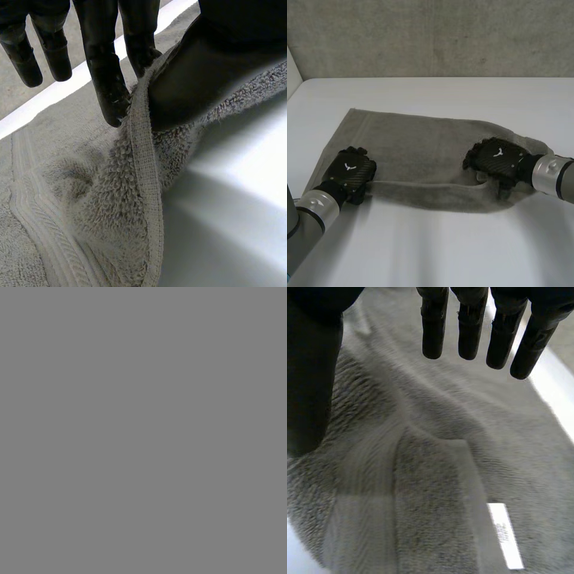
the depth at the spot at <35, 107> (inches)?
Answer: The camera is 23.0 inches from the spot at <35, 107>.
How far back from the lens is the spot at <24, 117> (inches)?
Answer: The depth is 22.2 inches.
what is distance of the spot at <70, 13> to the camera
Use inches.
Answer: 25.6 inches.
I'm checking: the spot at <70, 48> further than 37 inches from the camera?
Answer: No
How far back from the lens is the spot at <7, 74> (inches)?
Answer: It's roughly 23.4 inches from the lens.
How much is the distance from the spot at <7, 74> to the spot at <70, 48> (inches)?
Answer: 7.5 inches
